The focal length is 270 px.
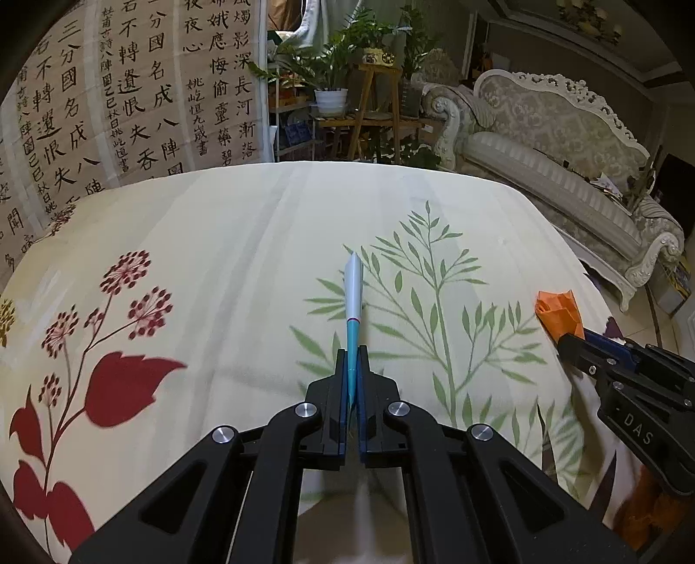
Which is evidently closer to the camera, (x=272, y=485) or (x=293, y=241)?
(x=272, y=485)

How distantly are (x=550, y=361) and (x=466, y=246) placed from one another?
0.118 meters

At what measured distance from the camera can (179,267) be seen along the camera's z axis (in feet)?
0.571

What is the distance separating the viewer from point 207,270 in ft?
0.569

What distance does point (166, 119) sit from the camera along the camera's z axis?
1.902 ft

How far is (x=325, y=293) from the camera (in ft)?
0.549

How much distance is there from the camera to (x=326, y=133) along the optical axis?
4.550ft

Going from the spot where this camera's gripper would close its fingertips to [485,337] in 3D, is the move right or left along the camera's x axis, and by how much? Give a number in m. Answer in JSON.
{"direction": "right", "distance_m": 0.085}

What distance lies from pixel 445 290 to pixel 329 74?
1284mm

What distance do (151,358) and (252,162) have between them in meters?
1.064

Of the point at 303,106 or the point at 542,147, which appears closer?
the point at 303,106

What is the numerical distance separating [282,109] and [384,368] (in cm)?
137.1

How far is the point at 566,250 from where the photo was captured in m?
0.227

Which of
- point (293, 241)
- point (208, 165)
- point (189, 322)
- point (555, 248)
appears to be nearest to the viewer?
point (189, 322)

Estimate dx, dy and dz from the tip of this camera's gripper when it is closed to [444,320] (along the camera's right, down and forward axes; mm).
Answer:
(58, -17, 28)

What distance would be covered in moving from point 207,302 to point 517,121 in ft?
7.331

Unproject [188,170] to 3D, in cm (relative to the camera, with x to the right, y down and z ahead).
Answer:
(-59.7, -44.3, 76.7)

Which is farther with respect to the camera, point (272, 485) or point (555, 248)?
point (555, 248)

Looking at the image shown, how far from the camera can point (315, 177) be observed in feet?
0.910

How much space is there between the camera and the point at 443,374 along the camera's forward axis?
0.134m

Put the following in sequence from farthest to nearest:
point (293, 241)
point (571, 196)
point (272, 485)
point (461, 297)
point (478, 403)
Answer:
point (571, 196) > point (293, 241) > point (461, 297) > point (478, 403) > point (272, 485)

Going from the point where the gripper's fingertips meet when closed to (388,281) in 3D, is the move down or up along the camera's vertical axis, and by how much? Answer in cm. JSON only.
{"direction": "up", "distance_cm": 4.2}

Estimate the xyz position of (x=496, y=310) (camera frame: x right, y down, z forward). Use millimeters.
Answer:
(101, 13, 167)

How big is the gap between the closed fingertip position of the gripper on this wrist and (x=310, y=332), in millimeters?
31

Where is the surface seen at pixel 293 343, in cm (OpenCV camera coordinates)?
(-3.1, 2.8, 14.1)

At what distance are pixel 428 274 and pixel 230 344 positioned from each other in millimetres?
139

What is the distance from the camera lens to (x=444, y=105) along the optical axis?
1.239 meters
